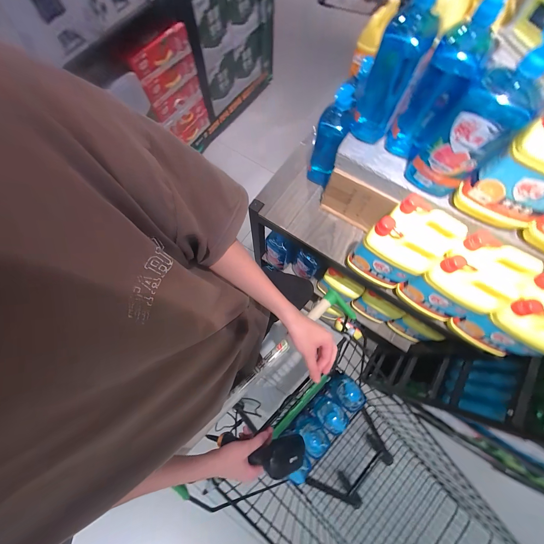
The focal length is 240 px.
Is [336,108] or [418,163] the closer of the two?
[418,163]

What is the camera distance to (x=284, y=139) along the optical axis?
6.612ft

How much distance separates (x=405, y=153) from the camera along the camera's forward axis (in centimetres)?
56.8

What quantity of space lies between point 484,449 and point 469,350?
0.531 m

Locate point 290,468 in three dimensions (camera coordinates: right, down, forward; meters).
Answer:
(0.034, 0.364, 0.451)

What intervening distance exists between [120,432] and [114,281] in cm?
17.4

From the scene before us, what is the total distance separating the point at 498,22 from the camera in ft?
1.334

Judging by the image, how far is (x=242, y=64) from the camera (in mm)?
1617

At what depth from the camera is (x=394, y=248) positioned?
51.7 centimetres

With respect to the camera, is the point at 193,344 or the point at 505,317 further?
the point at 505,317

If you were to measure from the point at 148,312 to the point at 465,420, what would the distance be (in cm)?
92.7

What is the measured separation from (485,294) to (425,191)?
24.0 centimetres

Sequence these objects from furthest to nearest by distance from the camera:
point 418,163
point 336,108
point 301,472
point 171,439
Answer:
point 301,472 > point 336,108 > point 418,163 > point 171,439

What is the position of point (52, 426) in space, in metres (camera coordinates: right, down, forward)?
(-0.177, 0.124, 0.196)

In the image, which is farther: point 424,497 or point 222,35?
point 222,35

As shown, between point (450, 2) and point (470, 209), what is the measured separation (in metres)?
0.363

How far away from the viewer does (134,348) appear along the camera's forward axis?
0.247 metres

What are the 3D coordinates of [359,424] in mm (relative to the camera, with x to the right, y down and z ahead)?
(341, 596, 949)

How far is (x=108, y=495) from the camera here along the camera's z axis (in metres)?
0.257

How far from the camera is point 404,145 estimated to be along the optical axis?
568 millimetres

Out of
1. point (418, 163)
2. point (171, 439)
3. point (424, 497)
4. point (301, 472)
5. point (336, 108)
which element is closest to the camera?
point (171, 439)

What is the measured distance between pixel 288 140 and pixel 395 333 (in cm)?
173.1

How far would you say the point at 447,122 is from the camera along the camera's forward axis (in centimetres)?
43.7
